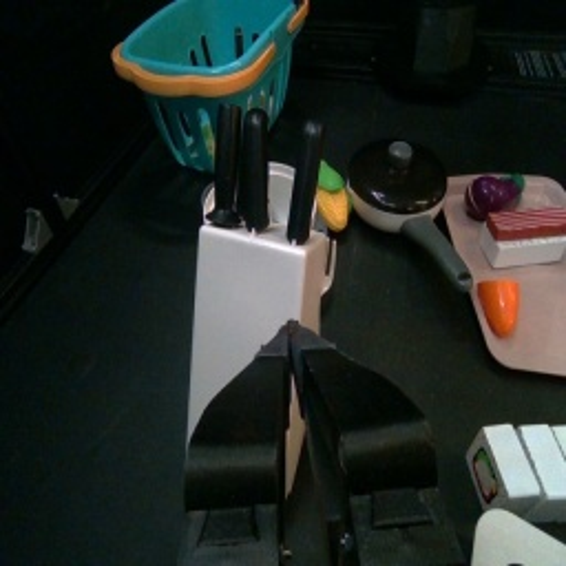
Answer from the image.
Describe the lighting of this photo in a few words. Dim, with dark surroundings.
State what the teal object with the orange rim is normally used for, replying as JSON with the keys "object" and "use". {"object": "basket", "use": "holding and carrying items"}
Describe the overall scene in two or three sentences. A black gripper reaches over a dark surface towards a pale block with black-handled utensils standing in it. Around it are a teal basket with an orange rim, a pan with a dark lid, and a pinkish tray of toy food. A row of white block-like pieces sits at the lower right.
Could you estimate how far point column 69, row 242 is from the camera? around 0.459 meters
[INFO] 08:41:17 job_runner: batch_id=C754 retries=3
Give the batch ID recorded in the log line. The batch ID is C754.
